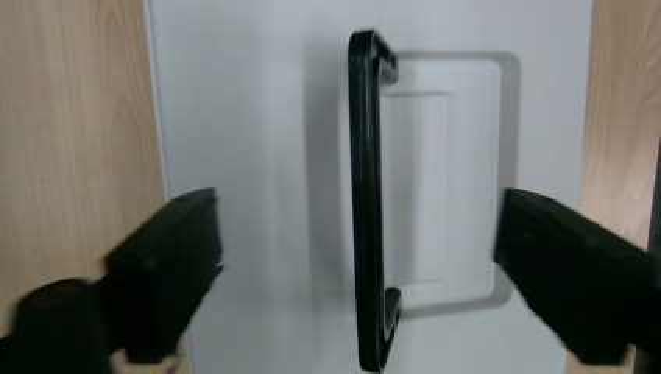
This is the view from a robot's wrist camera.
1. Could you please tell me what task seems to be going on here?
The gripper appears to be positioned over a handle, perhaps about to grasp it.
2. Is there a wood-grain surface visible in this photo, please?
Yes, a light wood-grain surface is visible at the sides of the photo.
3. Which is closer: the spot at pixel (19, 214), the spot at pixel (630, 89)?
The spot at pixel (19, 214)
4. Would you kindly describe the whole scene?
A white panel-like object with a raised black handle and a rounded rectangular outline lies in front of a light wood-grain surface. Blurry dark gripper fingers enter from the lower left and right sides of the view.
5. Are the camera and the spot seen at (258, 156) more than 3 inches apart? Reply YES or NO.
YES
